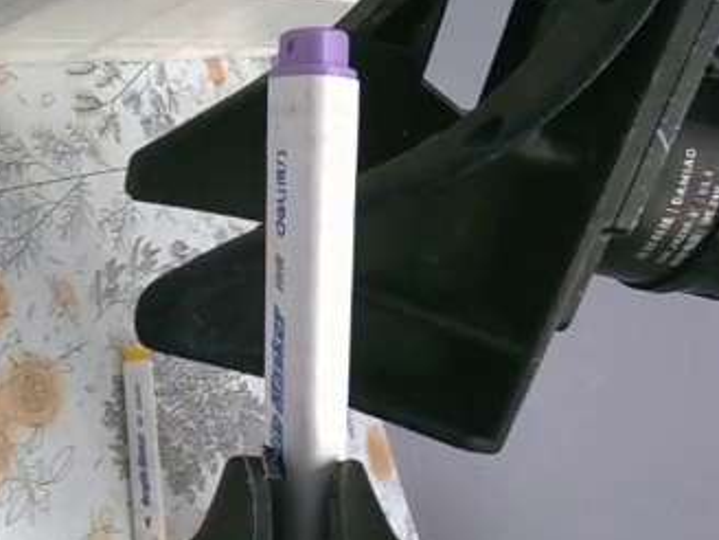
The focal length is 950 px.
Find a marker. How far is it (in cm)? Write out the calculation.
Position in the image: (310, 297)
Endpoints: (269, 425), (346, 428)
Size in pixels = √((346 − 269)² + (428 − 425)²) = 77 px
Physical size ≈ 1.2 cm
Distance from the camera = focal length × physical size ÷ size in pixels = 950 × 1.2 ÷ 77 = 14.8 cm
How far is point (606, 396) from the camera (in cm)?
69.7
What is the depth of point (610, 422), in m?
0.700
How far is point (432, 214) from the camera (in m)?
0.186
